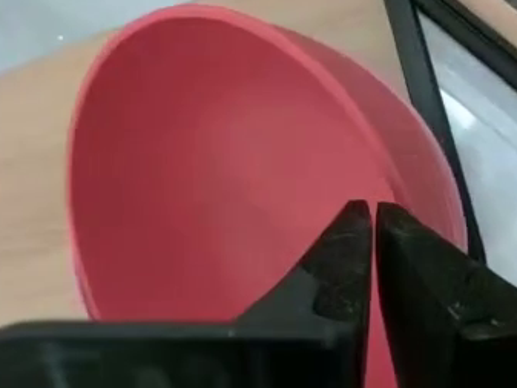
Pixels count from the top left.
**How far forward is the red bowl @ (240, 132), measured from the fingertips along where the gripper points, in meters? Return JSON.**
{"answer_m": 0.070}

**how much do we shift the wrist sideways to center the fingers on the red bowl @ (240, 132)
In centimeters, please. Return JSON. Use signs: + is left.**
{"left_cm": 4.0}

